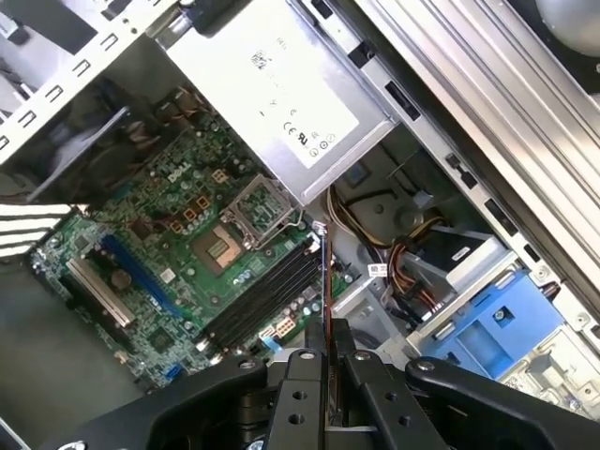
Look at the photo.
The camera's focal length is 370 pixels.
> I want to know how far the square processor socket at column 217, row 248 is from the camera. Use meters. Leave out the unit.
0.378
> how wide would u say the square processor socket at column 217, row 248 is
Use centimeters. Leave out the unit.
4.1
